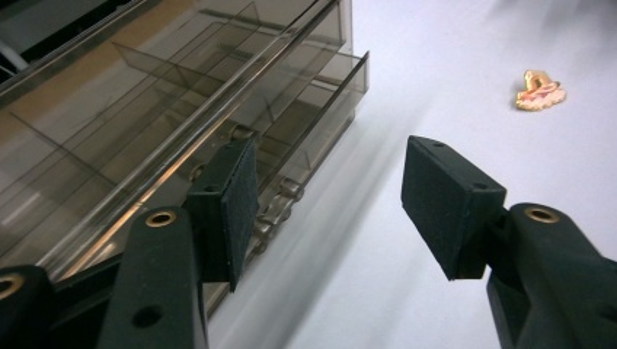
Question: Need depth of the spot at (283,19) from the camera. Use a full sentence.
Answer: The z-distance from the camera to the spot at (283,19) is 8.1 inches.

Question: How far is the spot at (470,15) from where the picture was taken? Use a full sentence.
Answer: From where the picture was taken, the spot at (470,15) is about 12.7 inches away.

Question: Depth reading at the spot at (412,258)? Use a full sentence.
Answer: The spot at (412,258) appears at a camera distance of 7.4 inches.

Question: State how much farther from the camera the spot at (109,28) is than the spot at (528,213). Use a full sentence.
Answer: The front-to-back separation from the spot at (528,213) back to the spot at (109,28) is 4.8 inches.

